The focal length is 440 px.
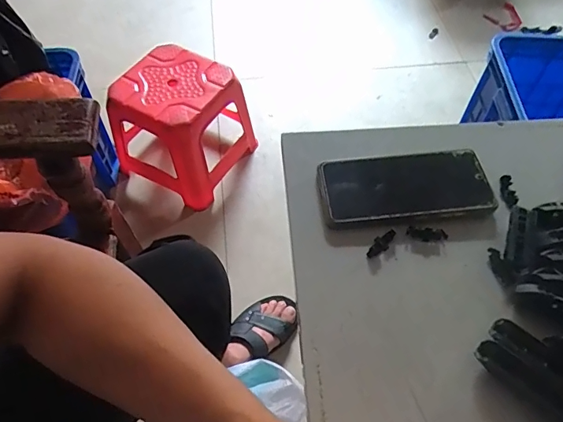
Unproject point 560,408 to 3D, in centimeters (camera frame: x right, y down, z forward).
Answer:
(20.3, 14.4, 32.1)

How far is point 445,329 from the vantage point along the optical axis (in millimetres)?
367

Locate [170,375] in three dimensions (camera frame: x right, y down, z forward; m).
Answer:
(-0.075, 0.111, 0.297)

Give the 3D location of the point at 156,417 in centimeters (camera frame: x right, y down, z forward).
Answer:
(-8.7, 14.4, 30.6)

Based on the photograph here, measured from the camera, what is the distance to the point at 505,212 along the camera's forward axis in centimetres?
41.9

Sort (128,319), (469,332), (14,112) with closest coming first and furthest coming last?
(128,319)
(469,332)
(14,112)

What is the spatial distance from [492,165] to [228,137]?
2.751ft

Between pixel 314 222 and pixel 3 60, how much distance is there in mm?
777

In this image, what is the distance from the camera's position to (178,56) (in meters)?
0.991

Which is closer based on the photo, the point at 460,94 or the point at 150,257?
the point at 150,257

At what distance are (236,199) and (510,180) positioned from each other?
0.737 meters

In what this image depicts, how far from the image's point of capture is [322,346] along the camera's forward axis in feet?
1.177

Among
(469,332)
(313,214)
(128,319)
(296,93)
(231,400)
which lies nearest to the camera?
(231,400)

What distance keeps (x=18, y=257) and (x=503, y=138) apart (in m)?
0.476

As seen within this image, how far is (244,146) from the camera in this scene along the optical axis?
1091 mm

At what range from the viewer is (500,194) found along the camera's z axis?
0.430 metres

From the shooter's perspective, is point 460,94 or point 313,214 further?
point 460,94

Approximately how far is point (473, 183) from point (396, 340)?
0.177 metres

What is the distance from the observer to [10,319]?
32.0 cm

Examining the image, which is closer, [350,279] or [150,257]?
[350,279]

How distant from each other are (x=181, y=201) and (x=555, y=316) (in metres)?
0.858

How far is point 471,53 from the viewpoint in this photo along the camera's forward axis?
1539mm

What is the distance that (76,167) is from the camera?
0.563 m
